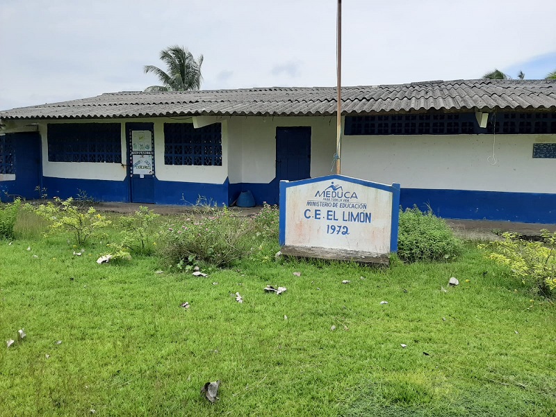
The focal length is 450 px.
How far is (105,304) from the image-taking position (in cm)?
445

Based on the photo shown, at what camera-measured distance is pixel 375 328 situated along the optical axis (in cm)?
393

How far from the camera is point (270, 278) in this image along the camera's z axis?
209 inches

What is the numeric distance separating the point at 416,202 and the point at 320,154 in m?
2.63

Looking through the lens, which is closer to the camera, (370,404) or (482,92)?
(370,404)

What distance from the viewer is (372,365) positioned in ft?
10.8

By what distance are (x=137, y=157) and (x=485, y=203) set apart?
27.9ft

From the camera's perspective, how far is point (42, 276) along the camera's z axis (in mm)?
5289

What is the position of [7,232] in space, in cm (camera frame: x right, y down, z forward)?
(-439, 39, 722)

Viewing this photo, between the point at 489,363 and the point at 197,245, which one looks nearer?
the point at 489,363

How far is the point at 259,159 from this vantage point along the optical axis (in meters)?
11.3

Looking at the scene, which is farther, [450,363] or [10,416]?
[450,363]

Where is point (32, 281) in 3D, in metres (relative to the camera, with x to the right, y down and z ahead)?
(-2.83, 0.84, 5.12)

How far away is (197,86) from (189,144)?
2045 cm

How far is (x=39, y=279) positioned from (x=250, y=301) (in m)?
2.56

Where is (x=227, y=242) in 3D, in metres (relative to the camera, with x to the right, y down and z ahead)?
(-0.66, 0.44, 5.88)

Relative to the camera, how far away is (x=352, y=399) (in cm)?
288

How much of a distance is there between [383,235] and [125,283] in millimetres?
3195

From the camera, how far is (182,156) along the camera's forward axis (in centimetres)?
1123

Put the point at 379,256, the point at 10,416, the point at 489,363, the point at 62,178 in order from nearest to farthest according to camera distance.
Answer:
the point at 10,416
the point at 489,363
the point at 379,256
the point at 62,178

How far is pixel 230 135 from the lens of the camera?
1088cm

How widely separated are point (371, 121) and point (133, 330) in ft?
23.9

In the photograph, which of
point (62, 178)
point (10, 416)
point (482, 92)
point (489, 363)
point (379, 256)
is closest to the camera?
point (10, 416)
